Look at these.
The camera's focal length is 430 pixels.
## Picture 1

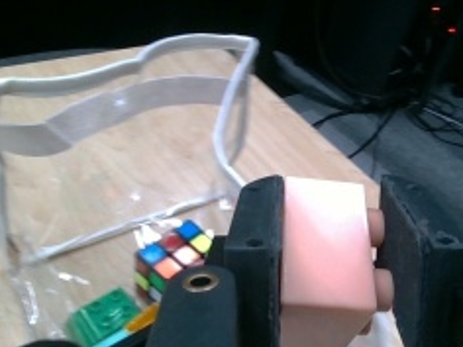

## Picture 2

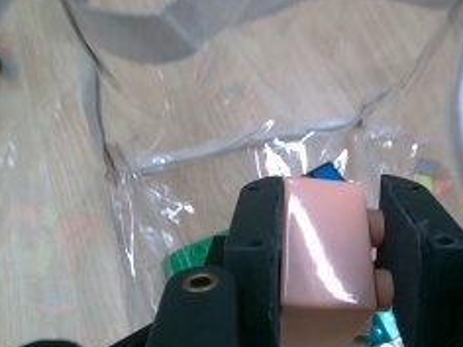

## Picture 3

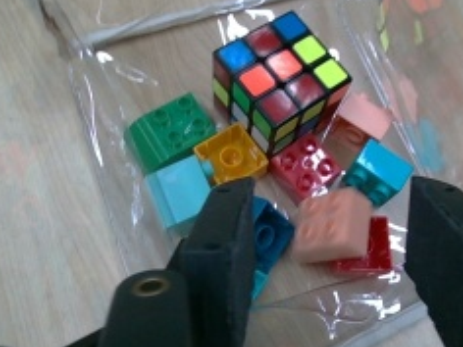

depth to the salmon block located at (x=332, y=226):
22.3cm
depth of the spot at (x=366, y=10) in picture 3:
31.2cm
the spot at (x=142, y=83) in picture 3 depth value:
28.9cm
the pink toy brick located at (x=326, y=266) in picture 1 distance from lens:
8.5cm
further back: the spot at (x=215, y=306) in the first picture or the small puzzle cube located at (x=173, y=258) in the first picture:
the small puzzle cube located at (x=173, y=258) in the first picture
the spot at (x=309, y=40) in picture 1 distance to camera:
175.6cm
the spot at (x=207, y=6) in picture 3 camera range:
30.6cm
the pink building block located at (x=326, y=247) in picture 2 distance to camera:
8.6cm
